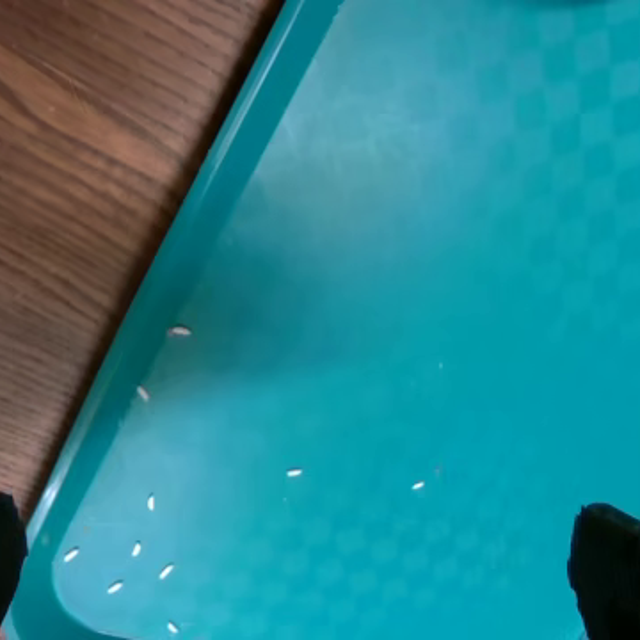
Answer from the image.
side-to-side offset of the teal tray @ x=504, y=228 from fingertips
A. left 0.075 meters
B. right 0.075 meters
B. right 0.075 meters
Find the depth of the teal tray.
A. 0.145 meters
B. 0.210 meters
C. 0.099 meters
B. 0.210 meters
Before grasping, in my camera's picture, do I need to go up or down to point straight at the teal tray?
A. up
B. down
A. up
